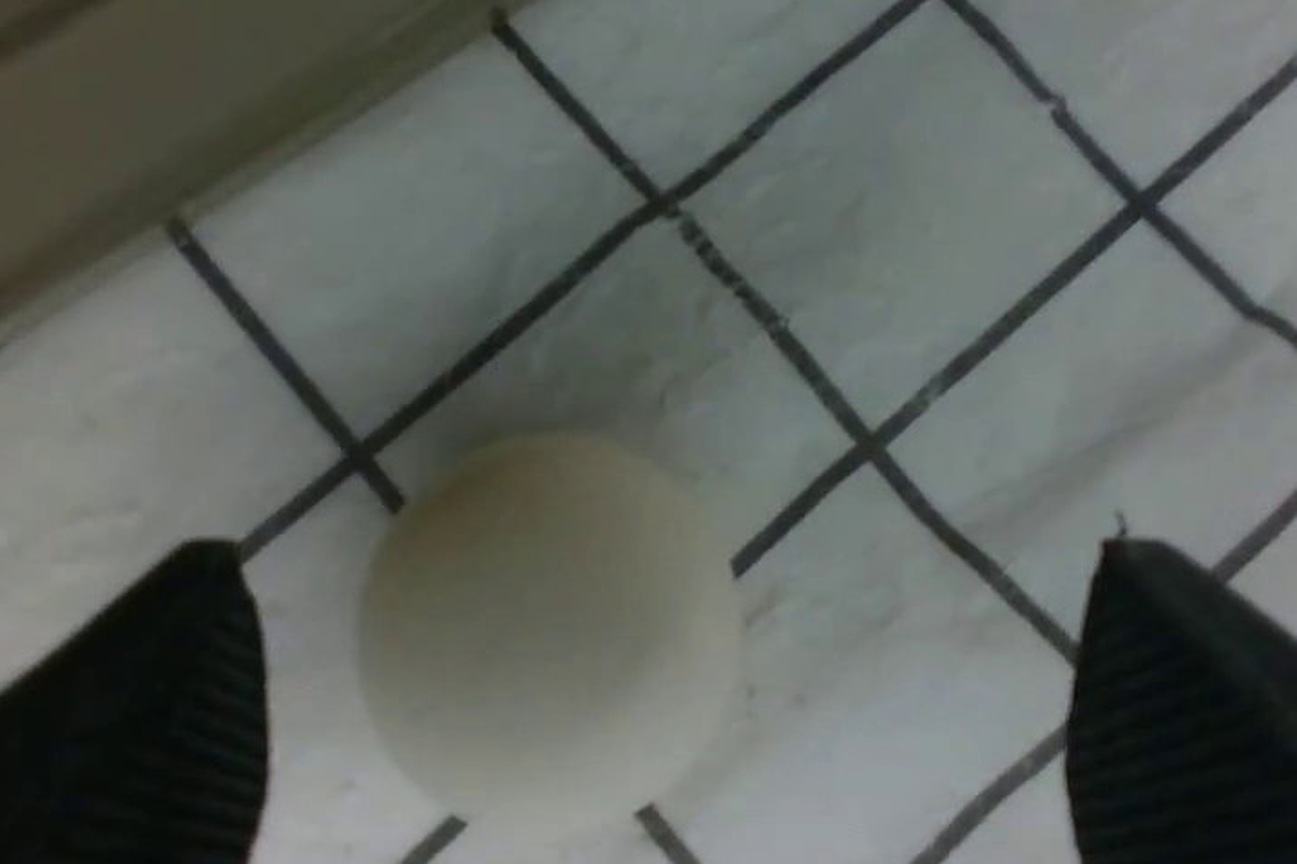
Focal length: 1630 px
Query: Before the grasp: does the plain ball at (553, 616) fit within a 2 cm grip aperture? Yes or no?
Result: no
